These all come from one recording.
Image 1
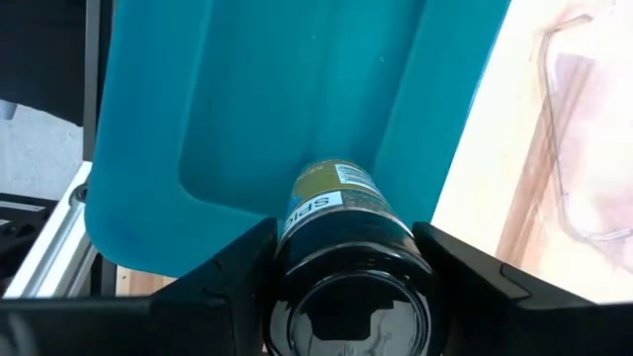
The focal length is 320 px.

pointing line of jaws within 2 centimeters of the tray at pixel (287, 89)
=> No.
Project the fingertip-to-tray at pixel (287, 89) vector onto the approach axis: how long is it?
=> Roughly 8.5 centimeters.
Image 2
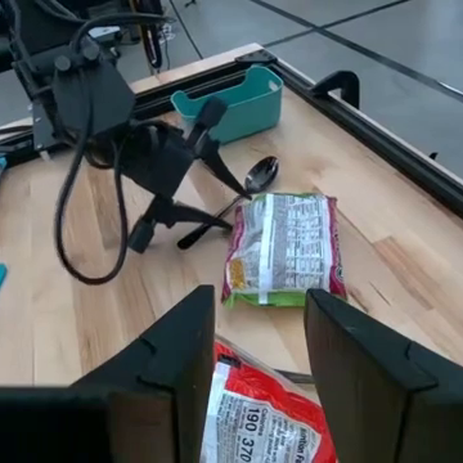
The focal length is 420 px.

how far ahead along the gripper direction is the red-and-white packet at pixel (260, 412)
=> Roughly 6.5 centimeters.
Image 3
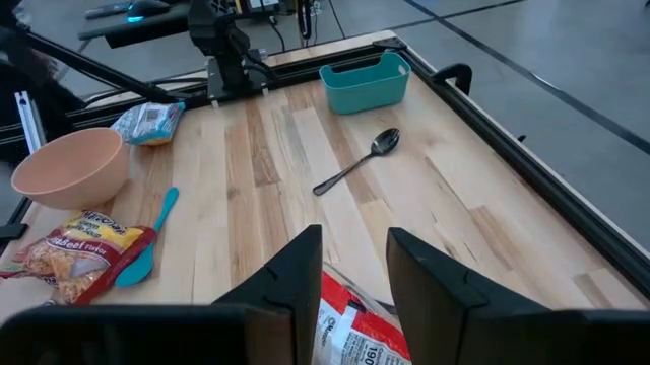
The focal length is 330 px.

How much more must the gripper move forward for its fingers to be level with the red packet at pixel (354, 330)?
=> Roughly 7.1 centimeters.
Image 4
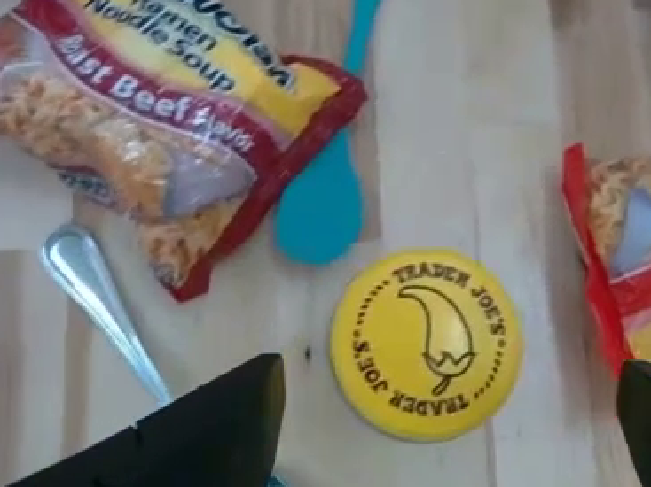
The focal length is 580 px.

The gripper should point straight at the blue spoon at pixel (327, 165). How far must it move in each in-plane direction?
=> 4.3 centimeters left and 1.5 centimeters up.
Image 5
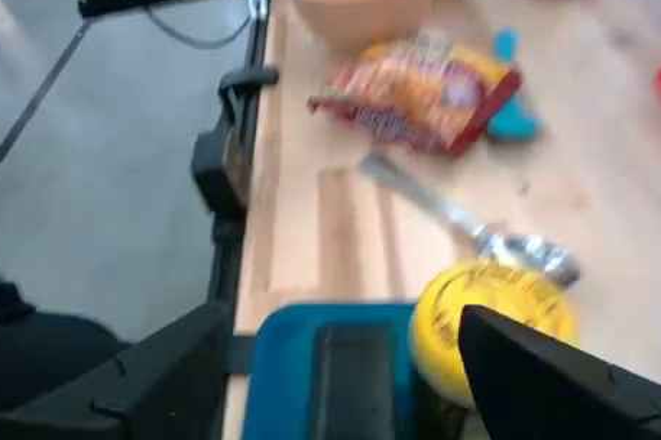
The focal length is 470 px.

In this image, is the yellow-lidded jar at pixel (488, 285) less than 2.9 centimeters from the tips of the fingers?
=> No.
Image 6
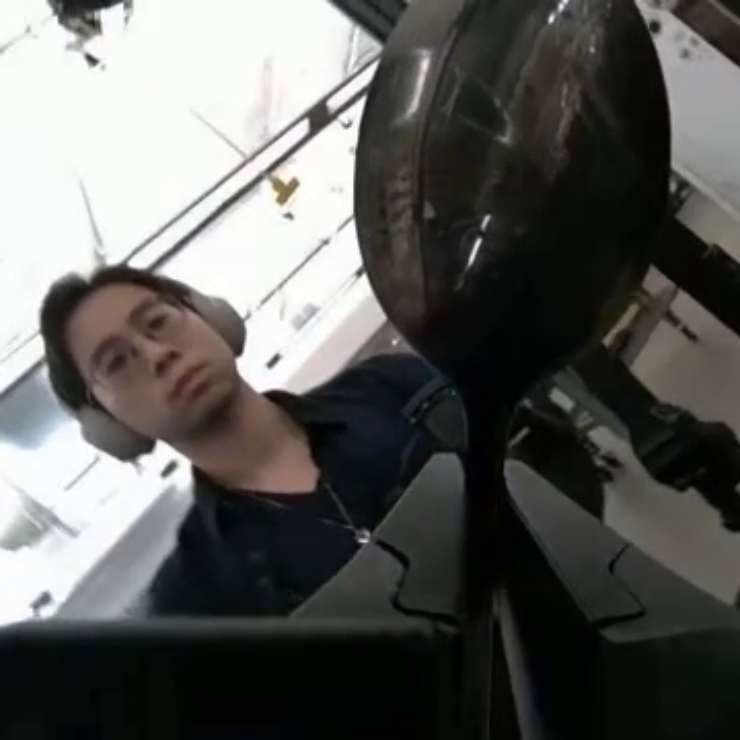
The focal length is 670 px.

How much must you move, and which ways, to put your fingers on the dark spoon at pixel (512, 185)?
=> 0.2 centimeters right, 4.7 centimeters up and 0.2 centimeters back.
